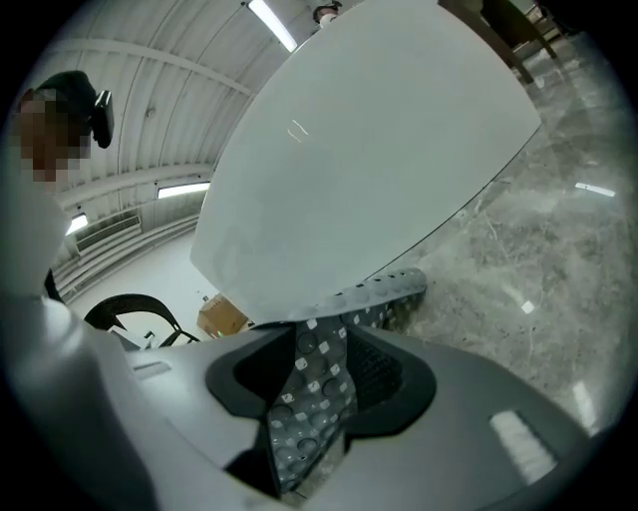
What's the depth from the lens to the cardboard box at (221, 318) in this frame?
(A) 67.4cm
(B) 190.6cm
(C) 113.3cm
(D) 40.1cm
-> B
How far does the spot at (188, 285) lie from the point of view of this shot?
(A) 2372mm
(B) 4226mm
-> A
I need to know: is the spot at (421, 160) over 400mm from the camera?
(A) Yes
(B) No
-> B
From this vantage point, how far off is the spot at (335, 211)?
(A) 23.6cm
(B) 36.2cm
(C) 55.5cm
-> B
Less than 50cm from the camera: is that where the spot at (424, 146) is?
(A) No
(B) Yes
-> B
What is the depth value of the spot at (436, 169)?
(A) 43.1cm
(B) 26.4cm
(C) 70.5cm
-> B
